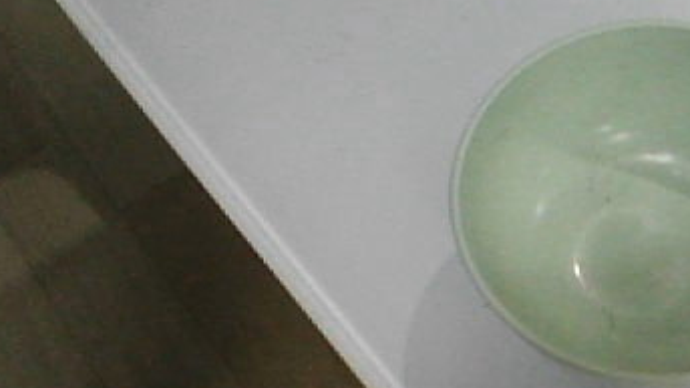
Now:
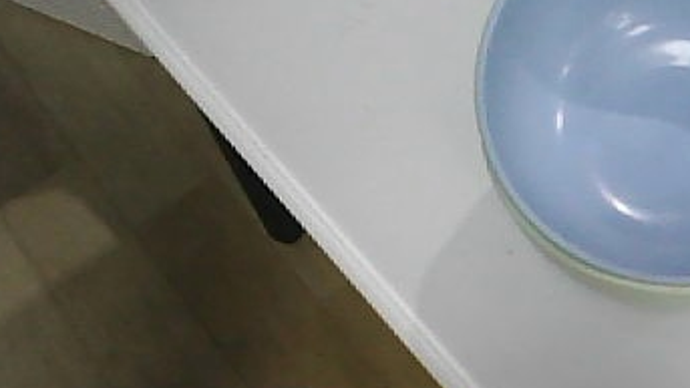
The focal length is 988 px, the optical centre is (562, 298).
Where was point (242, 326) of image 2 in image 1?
[228, 314]
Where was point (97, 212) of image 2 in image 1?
[83, 193]
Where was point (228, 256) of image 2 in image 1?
[215, 241]
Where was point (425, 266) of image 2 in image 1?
[401, 320]
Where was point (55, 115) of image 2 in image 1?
[41, 93]
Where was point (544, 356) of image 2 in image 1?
out of view
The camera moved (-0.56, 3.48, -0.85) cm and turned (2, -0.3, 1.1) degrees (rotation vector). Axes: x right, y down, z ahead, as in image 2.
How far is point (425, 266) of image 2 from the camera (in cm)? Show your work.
In image 1: (401, 320)
Lens distortion: small
Without the rotation = (401, 320) rotated by (-2, 0.3, -1.1) degrees = (407, 358)
Shift in y = 358 - 266 = 92 px
Pixels from centre = 358 - 298 = 60 px
Depth = (focal length * move down - pixels from centre * move ahead) / shift = (988 * 3.48 - 60 * (-0.85)) / 92 = (3438.24 - (-51)) / 92 = 3489.24 / 92 = 37.9 cm
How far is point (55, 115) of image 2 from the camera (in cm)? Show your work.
In image 1: (41, 93)
Lens distortion: small
Without the rotation = (41, 93) rotated by (-2, 0.3, -1.1) degrees = (47, 139)
Shift in y = 139 - 115 = 24 px
Pixels from centre = 139 - 298 = -159 px
Depth = (focal length * move down - pixels from centre * move ahead) / shift = (988 * 3.48 - (-159) * (-0.85)) / 24 = (3438.24 - 135.15) / 24 = 3303.09 / 24 = 137.6 cm
